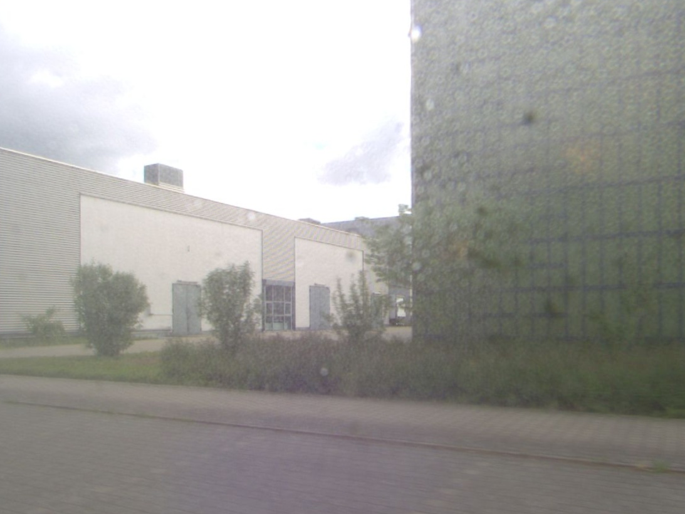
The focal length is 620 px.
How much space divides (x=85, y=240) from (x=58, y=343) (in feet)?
22.4

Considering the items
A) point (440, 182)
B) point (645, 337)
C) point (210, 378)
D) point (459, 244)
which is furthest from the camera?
point (440, 182)

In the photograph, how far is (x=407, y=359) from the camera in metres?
10.7

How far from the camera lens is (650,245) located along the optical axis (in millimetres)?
14756

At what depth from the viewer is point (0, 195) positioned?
27.3 meters

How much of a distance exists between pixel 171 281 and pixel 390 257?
26687mm

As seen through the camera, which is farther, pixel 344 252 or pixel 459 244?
pixel 344 252

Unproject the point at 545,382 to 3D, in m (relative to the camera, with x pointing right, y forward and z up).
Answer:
(2.91, 8.97, -1.75)

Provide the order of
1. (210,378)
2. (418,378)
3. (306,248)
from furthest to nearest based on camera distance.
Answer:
1. (306,248)
2. (210,378)
3. (418,378)

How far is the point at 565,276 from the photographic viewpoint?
15.5 meters

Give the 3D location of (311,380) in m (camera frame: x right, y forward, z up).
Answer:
(-0.54, 10.61, -2.07)

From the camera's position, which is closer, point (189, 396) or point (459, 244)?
point (189, 396)

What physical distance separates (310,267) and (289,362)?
132ft

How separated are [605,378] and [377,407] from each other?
313 centimetres

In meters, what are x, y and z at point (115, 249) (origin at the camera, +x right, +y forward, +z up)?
(-12.43, 32.93, 0.37)

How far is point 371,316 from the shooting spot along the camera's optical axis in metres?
14.3

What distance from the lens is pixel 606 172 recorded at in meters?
15.3

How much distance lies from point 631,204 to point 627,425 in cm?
874

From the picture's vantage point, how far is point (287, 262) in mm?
48141

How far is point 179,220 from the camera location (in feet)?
123

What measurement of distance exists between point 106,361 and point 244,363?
612 centimetres

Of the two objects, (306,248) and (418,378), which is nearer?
(418,378)

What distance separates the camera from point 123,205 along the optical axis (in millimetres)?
33675
